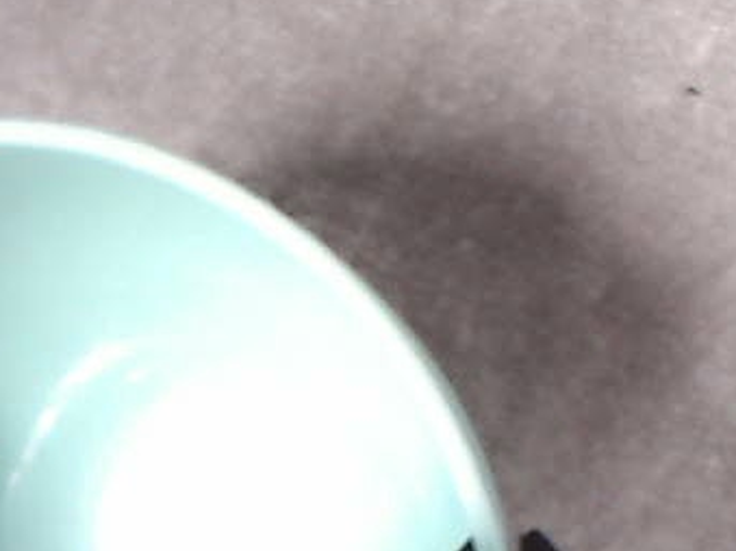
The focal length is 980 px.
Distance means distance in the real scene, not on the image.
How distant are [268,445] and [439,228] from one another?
0.05 meters

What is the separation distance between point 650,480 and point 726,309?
30 millimetres

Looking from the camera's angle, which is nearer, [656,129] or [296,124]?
[656,129]

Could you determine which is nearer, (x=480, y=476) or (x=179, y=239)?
(x=480, y=476)

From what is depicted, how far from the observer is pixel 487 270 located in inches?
6.40

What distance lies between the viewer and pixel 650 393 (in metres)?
0.15

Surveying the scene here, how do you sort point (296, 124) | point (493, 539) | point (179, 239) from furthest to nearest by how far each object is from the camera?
point (296, 124) > point (179, 239) > point (493, 539)

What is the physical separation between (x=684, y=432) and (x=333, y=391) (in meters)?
0.06

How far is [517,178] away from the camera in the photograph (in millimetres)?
163

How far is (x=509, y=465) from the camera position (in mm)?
157

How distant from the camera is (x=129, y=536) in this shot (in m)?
0.17

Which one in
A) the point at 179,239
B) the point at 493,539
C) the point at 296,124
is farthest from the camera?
the point at 296,124

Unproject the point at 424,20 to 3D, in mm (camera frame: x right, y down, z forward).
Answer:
(10, -44, 172)

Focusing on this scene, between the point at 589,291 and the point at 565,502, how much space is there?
0.03 metres

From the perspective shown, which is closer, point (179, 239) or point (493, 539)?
point (493, 539)

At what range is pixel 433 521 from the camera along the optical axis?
0.15 meters

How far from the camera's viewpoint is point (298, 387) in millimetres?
166

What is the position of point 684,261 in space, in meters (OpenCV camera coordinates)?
(0.051, -0.002, 0.152)

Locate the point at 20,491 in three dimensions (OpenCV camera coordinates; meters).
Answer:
(-0.058, 0.037, 0.174)

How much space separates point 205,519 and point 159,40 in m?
0.09

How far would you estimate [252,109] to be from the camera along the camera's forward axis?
0.592 ft

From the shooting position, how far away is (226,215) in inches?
4.90

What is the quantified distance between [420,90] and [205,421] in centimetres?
6.8
